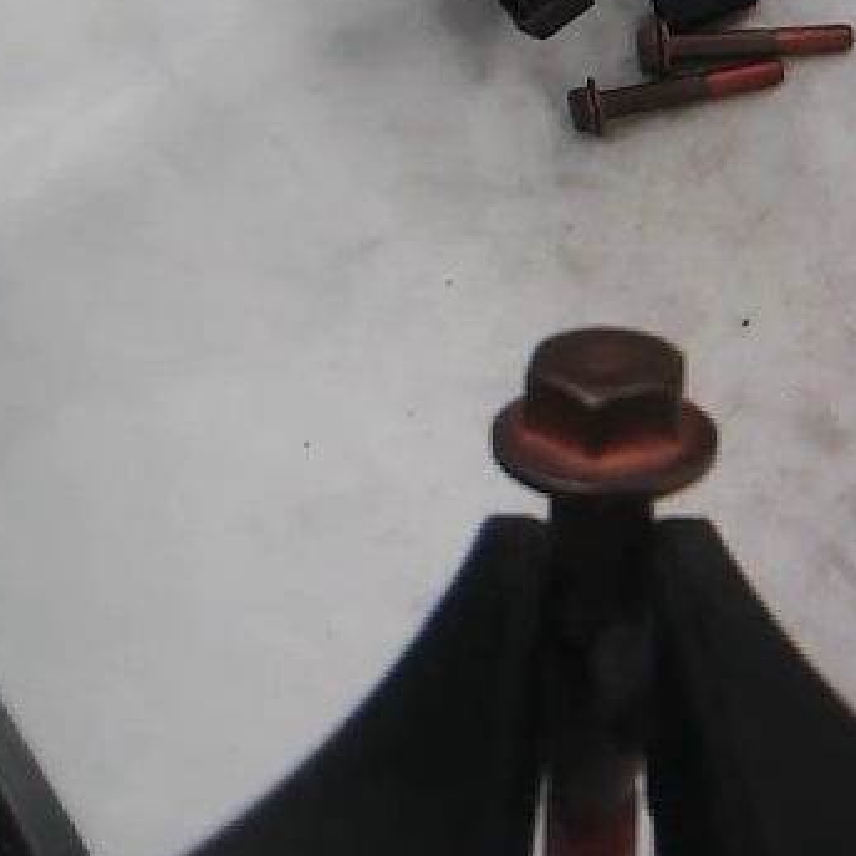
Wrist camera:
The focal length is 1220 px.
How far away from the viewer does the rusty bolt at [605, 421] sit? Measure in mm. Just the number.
100
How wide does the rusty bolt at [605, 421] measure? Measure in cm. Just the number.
1.7
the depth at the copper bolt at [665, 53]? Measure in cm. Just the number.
40.7
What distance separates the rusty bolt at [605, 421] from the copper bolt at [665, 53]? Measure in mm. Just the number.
319
